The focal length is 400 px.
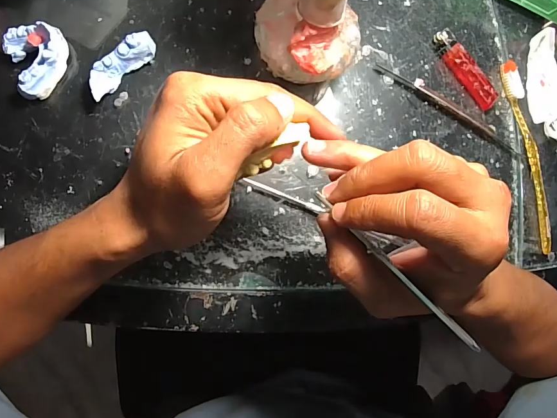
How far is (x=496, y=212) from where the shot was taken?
16.8 cm

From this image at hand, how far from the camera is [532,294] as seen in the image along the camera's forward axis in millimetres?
253

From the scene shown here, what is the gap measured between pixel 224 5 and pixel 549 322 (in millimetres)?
377

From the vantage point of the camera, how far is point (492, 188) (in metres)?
0.17

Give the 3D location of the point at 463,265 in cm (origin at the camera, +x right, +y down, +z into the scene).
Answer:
(8.6, 2.7, 16.7)

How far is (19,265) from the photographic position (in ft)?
0.64

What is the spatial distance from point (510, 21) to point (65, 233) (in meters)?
0.45

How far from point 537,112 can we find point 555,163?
59 millimetres

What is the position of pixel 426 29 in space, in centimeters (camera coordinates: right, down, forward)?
(14.2, -16.3, 32.2)

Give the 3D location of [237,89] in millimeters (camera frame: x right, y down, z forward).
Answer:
(-19, -57, 182)

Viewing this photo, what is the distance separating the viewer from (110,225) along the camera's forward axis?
0.19 metres

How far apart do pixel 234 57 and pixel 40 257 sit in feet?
0.67

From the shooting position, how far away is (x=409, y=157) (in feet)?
0.55

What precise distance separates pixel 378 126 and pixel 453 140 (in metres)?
0.07

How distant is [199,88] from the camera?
178 millimetres

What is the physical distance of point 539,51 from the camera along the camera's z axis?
1.098 feet

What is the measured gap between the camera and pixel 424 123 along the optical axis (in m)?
0.32
